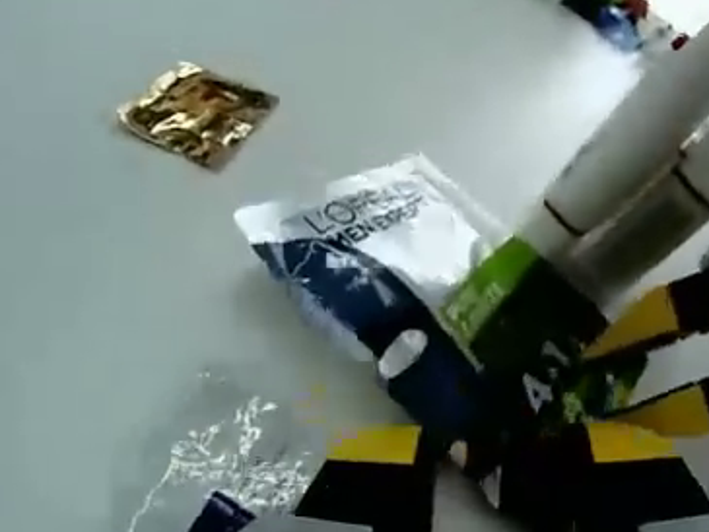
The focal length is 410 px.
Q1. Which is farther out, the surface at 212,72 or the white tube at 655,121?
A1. surface at 212,72

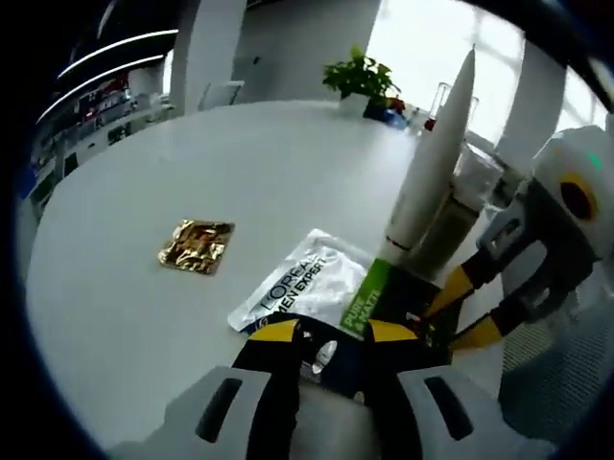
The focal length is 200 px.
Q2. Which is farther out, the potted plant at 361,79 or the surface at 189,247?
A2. potted plant at 361,79

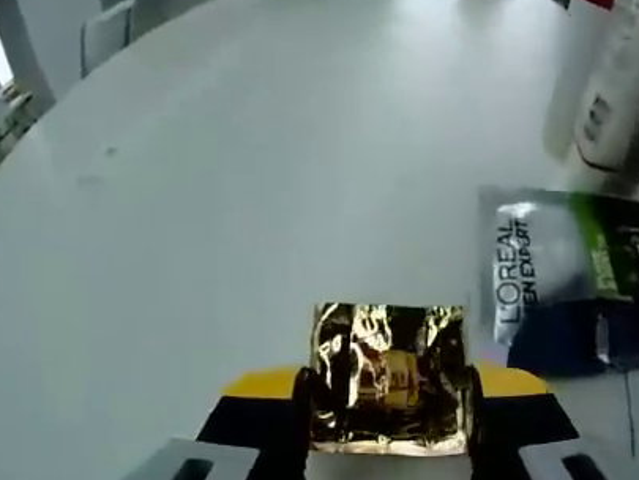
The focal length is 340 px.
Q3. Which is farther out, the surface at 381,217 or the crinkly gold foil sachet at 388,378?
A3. surface at 381,217

